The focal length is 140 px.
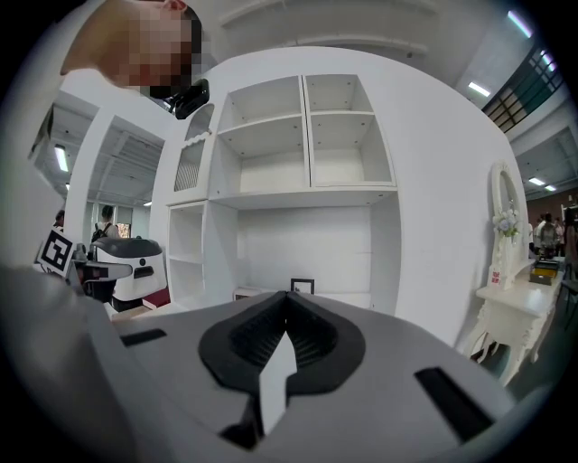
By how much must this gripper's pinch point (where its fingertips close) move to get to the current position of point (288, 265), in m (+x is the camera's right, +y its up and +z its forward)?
(0.003, -0.145, 0.606)

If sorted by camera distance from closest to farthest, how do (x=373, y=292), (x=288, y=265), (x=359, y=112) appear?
(x=359, y=112), (x=373, y=292), (x=288, y=265)

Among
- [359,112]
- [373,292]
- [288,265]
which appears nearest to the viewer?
[359,112]

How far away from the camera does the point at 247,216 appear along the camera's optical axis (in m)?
0.80

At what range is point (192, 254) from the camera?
2.224 ft

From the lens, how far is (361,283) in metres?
0.61

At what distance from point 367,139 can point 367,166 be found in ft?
0.41

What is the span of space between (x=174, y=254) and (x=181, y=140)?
0.61m

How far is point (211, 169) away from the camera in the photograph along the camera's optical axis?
19.77 inches

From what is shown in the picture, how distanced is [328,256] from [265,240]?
35.2 cm

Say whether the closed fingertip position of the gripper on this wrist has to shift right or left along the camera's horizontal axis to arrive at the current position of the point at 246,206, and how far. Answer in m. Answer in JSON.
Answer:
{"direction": "left", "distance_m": 0.203}

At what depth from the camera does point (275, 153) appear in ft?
2.30

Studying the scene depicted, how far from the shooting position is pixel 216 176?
1.754 feet

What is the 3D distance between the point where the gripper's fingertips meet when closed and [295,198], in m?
0.43

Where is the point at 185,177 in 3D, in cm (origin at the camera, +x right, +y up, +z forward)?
(-47.8, 23.4, 51.9)

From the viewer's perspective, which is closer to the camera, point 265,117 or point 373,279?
point 373,279

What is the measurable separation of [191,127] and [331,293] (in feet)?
3.80

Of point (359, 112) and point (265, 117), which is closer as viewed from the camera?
point (359, 112)

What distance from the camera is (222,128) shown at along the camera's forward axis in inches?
21.10

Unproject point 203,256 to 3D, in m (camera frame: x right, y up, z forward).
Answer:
(-0.333, -0.109, 0.473)

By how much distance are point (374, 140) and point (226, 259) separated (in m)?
0.83

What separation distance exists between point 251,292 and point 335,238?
0.50m

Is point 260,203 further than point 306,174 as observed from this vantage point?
Yes

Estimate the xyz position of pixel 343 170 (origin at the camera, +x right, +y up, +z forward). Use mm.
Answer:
(276, 295, 636)

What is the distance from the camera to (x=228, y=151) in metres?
0.61

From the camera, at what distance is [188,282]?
627mm

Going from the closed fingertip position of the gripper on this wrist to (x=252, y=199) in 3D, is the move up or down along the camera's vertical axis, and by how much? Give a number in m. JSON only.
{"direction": "up", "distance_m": 0.165}
